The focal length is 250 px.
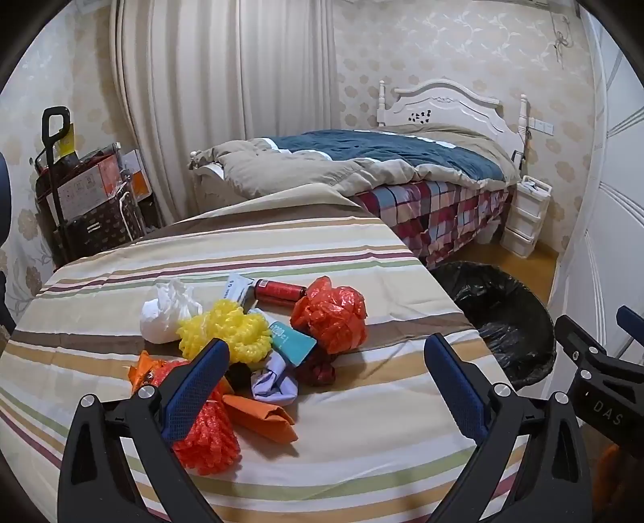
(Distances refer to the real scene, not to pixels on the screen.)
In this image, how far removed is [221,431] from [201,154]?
1.444 m

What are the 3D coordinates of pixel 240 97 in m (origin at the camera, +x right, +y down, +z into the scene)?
(-0.661, -1.385, 1.536)

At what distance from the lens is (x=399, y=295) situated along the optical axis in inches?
10.36

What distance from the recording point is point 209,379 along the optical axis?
0.293 feet

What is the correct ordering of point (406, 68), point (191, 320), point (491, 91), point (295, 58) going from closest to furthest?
point (191, 320) → point (491, 91) → point (295, 58) → point (406, 68)

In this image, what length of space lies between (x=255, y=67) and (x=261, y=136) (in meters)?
0.655

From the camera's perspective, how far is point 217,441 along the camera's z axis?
0.109m

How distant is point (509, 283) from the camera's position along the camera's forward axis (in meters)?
0.385

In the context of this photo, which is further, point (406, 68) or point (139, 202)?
point (406, 68)

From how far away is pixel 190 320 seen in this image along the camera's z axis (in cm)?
17.7

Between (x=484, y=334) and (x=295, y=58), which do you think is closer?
(x=484, y=334)

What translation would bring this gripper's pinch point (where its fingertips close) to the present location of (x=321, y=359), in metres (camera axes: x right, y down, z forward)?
(-0.002, 0.035, 0.054)

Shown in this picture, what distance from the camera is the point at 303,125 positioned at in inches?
82.57

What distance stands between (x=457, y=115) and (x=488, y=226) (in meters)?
1.065

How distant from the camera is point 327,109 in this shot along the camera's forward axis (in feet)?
7.033

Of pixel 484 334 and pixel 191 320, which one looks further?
pixel 484 334

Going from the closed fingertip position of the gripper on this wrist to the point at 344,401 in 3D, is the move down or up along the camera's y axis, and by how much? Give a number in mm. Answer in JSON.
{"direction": "down", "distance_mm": 65}

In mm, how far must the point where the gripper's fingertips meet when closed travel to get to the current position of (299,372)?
69

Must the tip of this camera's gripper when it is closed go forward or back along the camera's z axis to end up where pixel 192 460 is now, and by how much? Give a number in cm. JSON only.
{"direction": "back", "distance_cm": 3.3}

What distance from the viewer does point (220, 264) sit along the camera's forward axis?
326mm

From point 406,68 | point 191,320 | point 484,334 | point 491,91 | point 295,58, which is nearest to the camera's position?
point 191,320

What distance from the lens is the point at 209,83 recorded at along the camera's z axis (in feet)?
4.446

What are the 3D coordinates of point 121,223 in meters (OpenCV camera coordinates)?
(-0.924, -0.215, 0.832)

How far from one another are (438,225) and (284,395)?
34.45 inches

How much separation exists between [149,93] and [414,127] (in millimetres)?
2213

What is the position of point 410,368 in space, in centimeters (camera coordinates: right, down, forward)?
(7.4, 8.3, 18.8)

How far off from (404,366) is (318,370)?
74 mm
